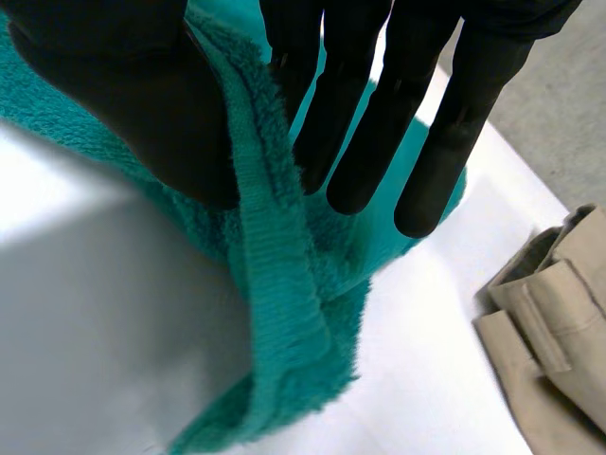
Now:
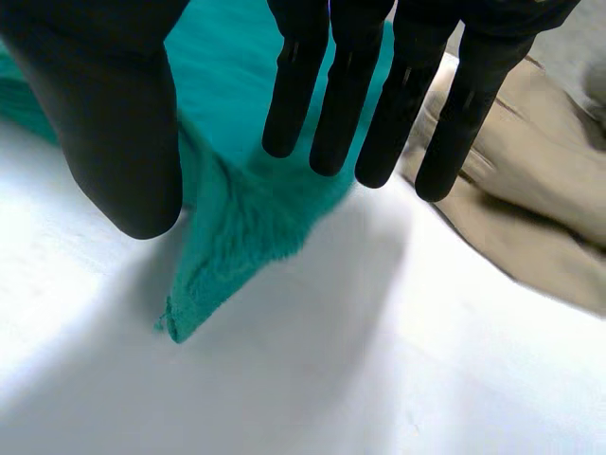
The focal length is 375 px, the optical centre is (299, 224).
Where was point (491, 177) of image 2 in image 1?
[563, 374]
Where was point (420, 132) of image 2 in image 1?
[510, 299]
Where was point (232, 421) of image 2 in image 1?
out of view
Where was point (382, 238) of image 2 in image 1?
[448, 403]
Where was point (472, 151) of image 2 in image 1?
[555, 342]
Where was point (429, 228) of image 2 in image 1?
[489, 401]
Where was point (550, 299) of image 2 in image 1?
out of view
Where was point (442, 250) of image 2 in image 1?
[495, 430]
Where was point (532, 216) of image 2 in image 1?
[586, 423]
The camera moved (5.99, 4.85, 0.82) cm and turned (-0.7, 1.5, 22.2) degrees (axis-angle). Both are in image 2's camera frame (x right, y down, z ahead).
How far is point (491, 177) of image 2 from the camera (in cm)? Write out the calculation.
Match in image 1: (563, 374)
Lens distortion: small
With the camera's turn undone = (563, 374) rotated by (0.7, -1.5, -22.2) degrees = (583, 260)
Shift in x = 583 − 491 = 92 px
Pixels from centre = 583 − 299 = 284 px
Depth = (focal length × move right − pixels from centre × move ahead) ÷ shift = (375 × 5.99 − 284 × 0.82) ÷ 92 = (2246.25 − 232.88) ÷ 92 = 2013.37 ÷ 92 = 21.9 cm
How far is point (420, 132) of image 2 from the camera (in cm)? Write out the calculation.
Match in image 1: (510, 299)
Lens distortion: small
With the camera's turn undone = (510, 299) rotated by (0.7, -1.5, -22.2) degrees = (509, 211)
Shift in x = 509 − 420 = 89 px
Pixels from centre = 509 − 299 = 210 px
Depth = (focal length × move right − pixels from centre × move ahead) ÷ shift = (375 × 5.99 − 210 × 0.82) ÷ 89 = (2246.25 − 172.2) ÷ 89 = 2074.05 ÷ 89 = 23.3 cm
